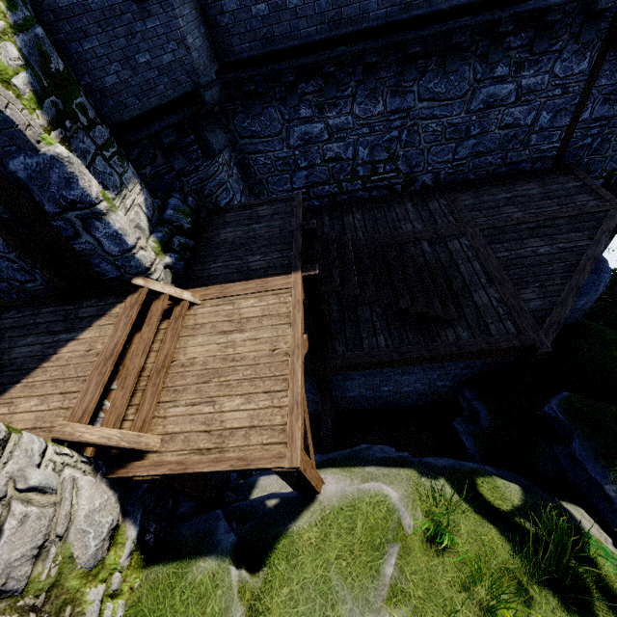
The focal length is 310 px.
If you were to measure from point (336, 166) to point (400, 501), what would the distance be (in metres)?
8.82

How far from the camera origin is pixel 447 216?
29.6 ft

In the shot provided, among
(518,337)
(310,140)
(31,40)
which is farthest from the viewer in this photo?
(310,140)

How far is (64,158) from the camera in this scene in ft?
13.0

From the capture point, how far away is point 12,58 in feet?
12.0

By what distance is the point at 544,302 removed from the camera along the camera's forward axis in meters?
6.64

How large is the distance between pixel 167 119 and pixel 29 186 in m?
3.01

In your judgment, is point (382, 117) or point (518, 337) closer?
point (518, 337)

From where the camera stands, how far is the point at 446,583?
3.88 m

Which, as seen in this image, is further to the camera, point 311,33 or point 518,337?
point 311,33

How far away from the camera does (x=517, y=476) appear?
6.05 metres

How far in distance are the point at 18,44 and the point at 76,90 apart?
806 mm

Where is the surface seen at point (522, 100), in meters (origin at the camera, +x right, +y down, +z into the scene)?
(5.73, -5.57, 8.27)

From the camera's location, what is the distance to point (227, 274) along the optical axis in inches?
235

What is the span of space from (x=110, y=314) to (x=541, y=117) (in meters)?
11.7

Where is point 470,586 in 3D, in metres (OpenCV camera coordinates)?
(2.02, 3.46, 3.83)

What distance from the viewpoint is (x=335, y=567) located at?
3.72 metres

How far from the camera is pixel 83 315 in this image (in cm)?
511

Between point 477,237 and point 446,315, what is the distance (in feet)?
10.0

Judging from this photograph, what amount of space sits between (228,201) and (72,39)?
4.14 meters

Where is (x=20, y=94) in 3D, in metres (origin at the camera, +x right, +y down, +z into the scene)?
(-3.46, -2.57, 3.71)

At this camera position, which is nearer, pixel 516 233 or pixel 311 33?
pixel 311 33

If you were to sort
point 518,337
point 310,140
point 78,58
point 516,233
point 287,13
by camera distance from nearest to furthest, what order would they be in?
point 78,58 → point 518,337 → point 287,13 → point 516,233 → point 310,140
